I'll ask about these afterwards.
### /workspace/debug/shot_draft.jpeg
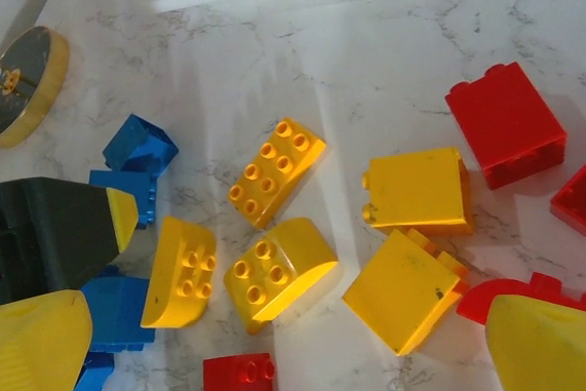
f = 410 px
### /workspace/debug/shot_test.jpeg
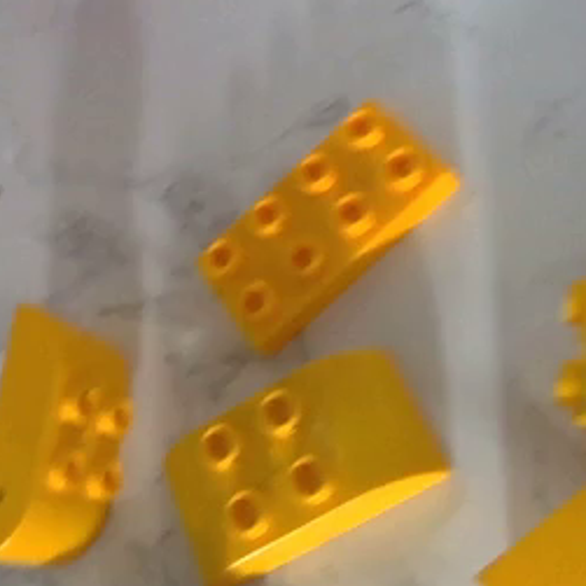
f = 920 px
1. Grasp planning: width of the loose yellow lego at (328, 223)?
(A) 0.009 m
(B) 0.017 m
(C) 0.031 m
(C) 0.031 m
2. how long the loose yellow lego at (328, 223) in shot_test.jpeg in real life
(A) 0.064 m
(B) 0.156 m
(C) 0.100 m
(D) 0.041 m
(A) 0.064 m
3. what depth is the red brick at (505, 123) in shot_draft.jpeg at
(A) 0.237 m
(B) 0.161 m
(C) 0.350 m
(B) 0.161 m
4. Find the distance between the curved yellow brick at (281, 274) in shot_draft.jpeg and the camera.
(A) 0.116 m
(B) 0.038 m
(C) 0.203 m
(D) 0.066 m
(C) 0.203 m
